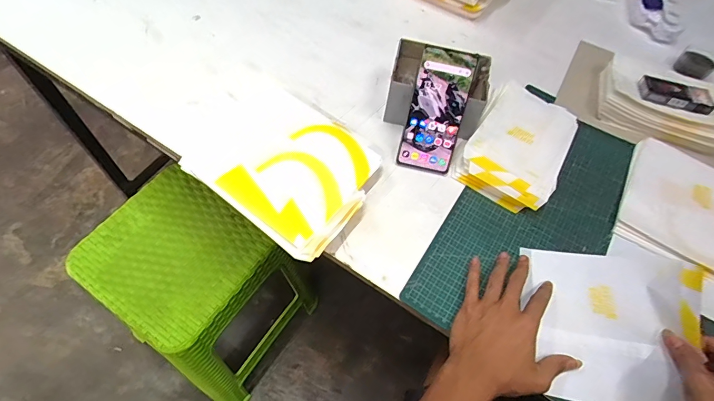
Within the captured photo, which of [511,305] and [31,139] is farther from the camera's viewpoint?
[31,139]

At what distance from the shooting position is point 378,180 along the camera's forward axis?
0.566 m

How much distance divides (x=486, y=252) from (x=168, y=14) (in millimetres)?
680

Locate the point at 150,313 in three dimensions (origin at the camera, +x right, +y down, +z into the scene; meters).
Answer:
(-0.333, 0.183, 0.648)

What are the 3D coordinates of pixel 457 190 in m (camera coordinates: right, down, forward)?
(0.143, -0.014, 0.569)

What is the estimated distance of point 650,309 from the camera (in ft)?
1.513

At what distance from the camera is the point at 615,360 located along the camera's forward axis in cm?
46.2

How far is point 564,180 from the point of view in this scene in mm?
582

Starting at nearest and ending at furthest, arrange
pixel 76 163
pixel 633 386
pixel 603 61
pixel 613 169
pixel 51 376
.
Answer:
1. pixel 633 386
2. pixel 613 169
3. pixel 603 61
4. pixel 51 376
5. pixel 76 163

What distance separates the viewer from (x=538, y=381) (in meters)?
0.416

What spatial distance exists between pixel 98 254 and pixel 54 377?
1.774ft

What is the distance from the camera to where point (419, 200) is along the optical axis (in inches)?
21.74

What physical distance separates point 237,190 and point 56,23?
511 millimetres

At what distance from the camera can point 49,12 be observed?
69.8cm

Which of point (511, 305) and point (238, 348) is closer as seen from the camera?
point (511, 305)

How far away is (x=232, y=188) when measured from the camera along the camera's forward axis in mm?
486

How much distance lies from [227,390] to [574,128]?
2.744 ft

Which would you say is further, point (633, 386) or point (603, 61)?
point (603, 61)

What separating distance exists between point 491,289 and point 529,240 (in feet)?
0.345

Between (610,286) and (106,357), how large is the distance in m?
1.124

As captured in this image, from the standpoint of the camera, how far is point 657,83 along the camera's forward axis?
653mm

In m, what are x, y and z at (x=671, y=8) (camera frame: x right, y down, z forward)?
(0.600, -0.367, 0.767)

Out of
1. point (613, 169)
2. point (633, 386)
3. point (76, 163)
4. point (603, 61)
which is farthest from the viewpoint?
point (76, 163)
